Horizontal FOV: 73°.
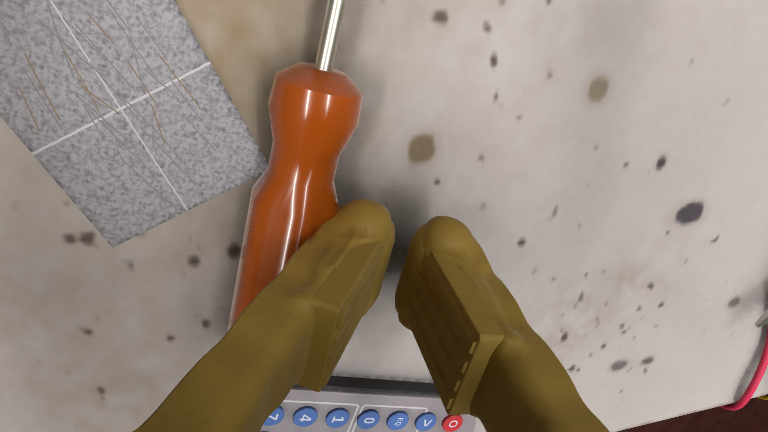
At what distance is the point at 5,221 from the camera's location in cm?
11.6

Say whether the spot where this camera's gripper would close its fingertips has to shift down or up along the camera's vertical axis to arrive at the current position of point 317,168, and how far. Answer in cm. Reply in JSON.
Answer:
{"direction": "up", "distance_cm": 2.0}

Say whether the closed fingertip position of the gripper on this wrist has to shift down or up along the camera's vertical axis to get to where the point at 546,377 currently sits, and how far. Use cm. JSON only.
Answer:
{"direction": "down", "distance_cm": 1.9}

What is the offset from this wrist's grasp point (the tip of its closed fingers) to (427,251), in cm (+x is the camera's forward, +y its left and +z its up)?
(-1.5, -0.7, 0.2)

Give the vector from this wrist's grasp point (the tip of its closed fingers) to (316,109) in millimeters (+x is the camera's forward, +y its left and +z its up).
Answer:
(-30, 16, 31)

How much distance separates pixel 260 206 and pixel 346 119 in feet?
0.088

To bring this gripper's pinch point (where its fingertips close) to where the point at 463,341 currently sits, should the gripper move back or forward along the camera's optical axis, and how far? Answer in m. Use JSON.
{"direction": "back", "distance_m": 0.034}

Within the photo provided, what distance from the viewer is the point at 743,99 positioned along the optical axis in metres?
0.159

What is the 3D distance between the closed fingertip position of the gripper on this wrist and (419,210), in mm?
16

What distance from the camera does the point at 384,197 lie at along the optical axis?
140mm

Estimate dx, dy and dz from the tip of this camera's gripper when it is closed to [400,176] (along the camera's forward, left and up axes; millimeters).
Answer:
(3, -2, 20)

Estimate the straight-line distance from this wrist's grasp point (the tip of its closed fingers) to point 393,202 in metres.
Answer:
0.015

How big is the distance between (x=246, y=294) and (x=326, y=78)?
0.053 metres

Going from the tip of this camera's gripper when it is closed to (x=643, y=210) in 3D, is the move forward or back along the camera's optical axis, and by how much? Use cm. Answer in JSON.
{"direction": "forward", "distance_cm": 3.2}

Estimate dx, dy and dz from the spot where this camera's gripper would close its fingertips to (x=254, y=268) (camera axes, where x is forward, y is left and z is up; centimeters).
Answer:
(-1.5, 3.2, -0.2)

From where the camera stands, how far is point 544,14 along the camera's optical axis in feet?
0.424

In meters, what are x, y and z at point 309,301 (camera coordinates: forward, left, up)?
(0.094, 0.013, -0.015)

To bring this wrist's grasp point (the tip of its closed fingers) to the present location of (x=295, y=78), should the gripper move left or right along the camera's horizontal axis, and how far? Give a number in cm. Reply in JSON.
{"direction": "left", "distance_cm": 2.1}

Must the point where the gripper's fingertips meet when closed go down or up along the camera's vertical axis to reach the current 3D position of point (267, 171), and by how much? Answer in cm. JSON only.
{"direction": "up", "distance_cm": 2.0}
